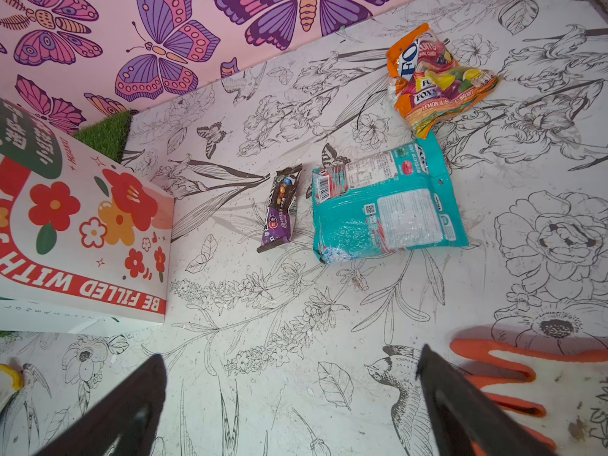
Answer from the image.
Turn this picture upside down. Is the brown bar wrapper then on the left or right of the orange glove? Right.
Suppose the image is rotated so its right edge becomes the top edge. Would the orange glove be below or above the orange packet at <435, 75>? Above.
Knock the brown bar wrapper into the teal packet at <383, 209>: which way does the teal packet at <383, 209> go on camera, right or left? Right.
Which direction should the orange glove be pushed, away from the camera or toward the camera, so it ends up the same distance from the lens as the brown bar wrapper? Away from the camera.
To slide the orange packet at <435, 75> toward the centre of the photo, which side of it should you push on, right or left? Right.
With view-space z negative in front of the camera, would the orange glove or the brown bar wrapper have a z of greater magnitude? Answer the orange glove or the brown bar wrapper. The brown bar wrapper.
